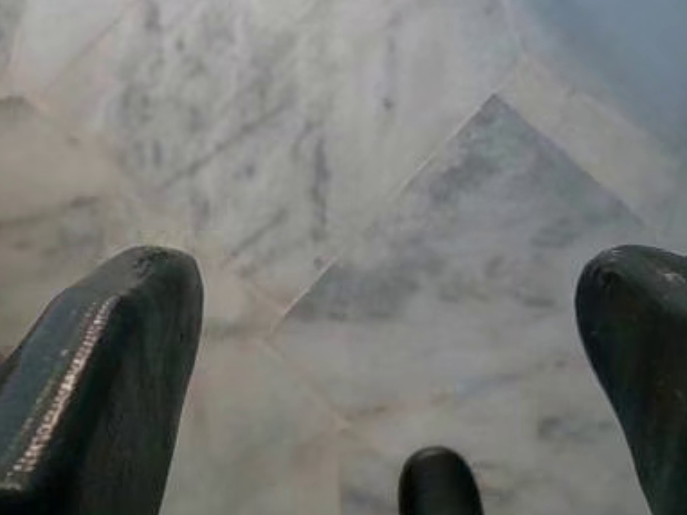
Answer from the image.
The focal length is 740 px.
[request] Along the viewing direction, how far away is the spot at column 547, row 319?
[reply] 65.8 centimetres
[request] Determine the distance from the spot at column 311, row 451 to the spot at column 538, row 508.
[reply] 20.4 centimetres
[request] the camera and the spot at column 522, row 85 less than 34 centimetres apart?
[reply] No
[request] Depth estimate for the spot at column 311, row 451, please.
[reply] 65.5 centimetres
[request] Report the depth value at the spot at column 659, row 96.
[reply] 66.9 centimetres
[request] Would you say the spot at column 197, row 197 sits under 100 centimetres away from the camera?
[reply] Yes
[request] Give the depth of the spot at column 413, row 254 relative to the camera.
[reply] 66.5 centimetres
